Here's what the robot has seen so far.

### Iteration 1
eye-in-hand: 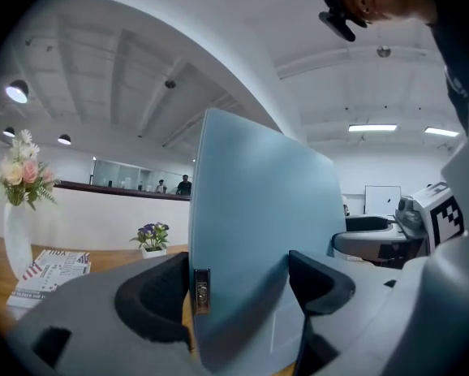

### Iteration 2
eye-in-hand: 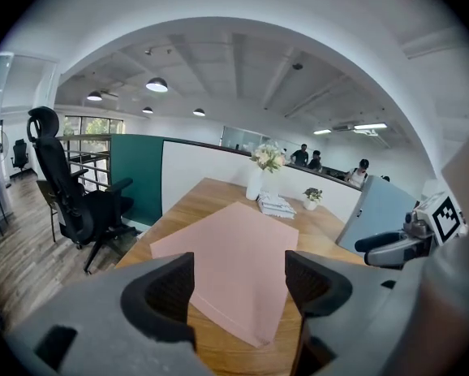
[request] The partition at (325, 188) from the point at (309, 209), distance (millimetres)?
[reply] 306 millimetres
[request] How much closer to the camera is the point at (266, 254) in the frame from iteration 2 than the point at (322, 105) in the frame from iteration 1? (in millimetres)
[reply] 2061 millimetres
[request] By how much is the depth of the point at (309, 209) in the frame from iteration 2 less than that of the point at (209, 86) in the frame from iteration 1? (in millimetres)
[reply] 1629 millimetres
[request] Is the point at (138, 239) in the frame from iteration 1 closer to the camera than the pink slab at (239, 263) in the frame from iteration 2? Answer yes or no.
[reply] no
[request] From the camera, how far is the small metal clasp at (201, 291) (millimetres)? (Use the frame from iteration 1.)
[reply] 60 millimetres
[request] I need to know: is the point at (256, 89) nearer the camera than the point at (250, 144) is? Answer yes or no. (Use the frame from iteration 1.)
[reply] no
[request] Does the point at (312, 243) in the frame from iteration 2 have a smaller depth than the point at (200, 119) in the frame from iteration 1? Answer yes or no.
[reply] yes
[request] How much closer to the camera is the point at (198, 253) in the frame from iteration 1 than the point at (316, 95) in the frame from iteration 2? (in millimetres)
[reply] 2799 millimetres
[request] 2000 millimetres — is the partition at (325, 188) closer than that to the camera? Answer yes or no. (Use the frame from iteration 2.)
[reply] yes
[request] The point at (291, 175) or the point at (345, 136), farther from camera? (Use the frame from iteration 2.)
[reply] the point at (345, 136)
